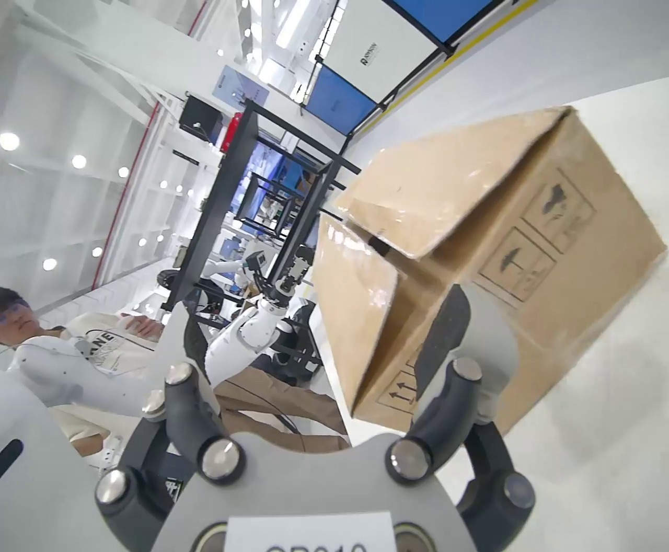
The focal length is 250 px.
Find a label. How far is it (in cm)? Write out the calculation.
Location: (349, 531)
Endpoints: (227, 531), (393, 531)
Size in pixels = 393 − 227 = 166 px
Actual size ≈ 3.7 cm
Distance = focal length × actual size ÷ size in pixels = 250 × 3.7 ÷ 166 = 5.6 cm
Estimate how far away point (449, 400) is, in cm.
6.5
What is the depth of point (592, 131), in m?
0.246
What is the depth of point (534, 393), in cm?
21.7
